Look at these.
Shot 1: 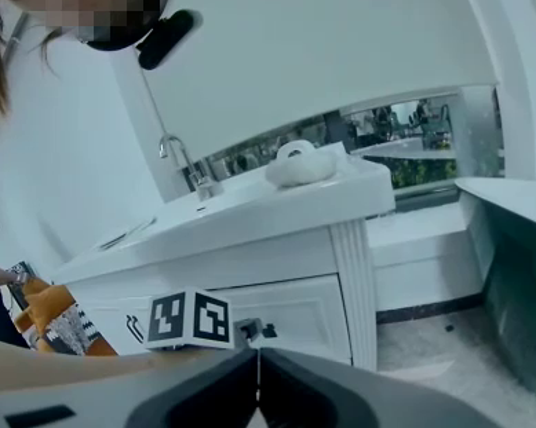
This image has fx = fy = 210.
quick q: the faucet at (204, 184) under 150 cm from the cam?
Yes
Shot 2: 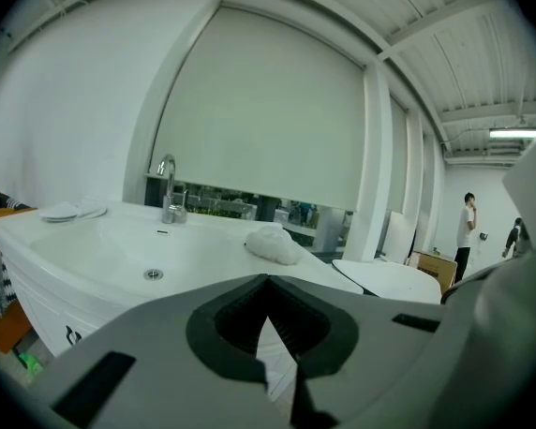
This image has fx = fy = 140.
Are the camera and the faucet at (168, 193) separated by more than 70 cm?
No
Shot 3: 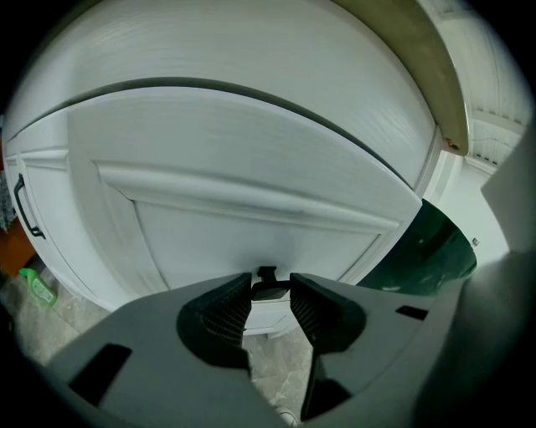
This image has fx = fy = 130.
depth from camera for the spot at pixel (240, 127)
4.6 cm
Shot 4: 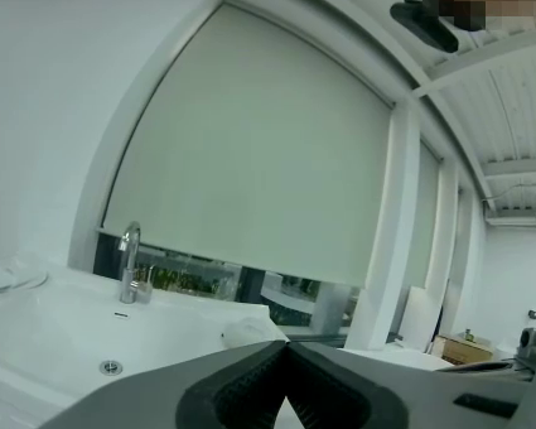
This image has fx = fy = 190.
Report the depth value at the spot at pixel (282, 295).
162.6 cm
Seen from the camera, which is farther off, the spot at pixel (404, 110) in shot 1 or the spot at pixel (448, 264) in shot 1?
The spot at pixel (404, 110) in shot 1
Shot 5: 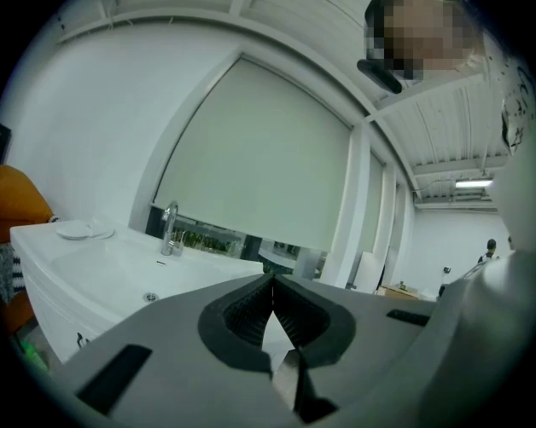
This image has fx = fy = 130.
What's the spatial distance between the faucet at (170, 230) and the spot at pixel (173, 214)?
7.5 cm
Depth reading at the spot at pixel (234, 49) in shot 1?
77.4 cm
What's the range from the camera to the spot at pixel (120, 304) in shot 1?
48.3 cm
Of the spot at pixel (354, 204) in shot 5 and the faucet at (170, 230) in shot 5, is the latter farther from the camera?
No
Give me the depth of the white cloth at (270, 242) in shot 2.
41.0 cm
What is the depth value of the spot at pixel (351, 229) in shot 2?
119.7 cm
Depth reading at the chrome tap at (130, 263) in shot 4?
50.7 cm
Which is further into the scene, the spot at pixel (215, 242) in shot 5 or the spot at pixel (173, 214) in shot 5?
The spot at pixel (215, 242) in shot 5
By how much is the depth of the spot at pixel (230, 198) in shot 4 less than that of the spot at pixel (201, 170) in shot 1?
16.4 cm
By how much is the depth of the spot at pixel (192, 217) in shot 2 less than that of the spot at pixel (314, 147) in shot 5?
53.2 cm
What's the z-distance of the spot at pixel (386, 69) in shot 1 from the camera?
68.3 cm
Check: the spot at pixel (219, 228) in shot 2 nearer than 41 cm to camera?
No
